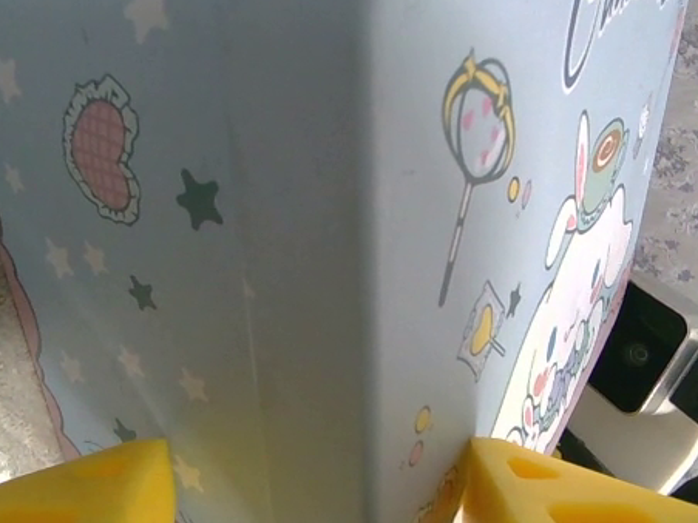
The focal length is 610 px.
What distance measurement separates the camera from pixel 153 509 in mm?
82

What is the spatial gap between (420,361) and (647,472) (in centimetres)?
19.4

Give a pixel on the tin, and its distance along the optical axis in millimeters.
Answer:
(312, 153), 52 millimeters

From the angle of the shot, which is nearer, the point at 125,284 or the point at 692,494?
the point at 125,284

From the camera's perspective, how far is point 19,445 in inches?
4.34

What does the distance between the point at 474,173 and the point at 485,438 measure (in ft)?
0.14

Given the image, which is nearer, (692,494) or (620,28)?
(620,28)

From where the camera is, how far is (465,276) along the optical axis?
7.2cm

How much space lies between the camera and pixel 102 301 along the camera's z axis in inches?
3.18

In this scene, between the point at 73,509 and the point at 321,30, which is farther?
the point at 73,509

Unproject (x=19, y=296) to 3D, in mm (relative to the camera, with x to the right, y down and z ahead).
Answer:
(-56, 6, 99)

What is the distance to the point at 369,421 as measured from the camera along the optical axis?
6.2cm

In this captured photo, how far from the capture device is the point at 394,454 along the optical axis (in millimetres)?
68

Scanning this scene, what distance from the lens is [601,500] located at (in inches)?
2.88

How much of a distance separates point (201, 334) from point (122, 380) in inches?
0.99

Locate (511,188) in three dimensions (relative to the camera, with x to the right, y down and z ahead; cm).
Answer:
(2.0, -0.9, 7.7)

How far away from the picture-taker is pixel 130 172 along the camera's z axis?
2.57 inches
